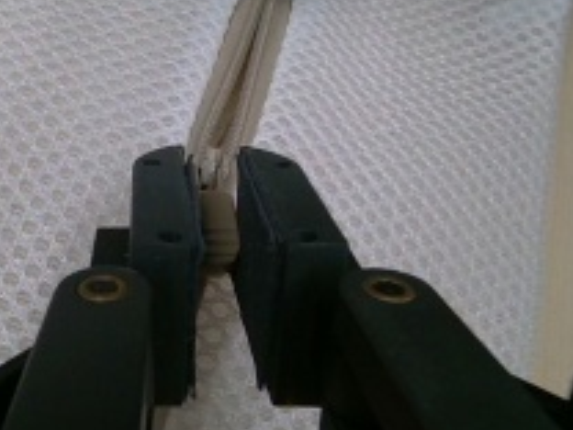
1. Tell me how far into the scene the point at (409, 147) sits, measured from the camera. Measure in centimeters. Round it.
That's 15 cm.
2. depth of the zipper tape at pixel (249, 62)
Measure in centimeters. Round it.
Roughly 14 cm.
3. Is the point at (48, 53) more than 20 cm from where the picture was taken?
No
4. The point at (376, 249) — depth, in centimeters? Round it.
The camera is 14 cm from the point at (376, 249).
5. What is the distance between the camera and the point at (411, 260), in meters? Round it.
Approximately 0.14 m.
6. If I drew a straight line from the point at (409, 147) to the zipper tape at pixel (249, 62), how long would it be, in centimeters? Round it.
Roughly 4 cm.
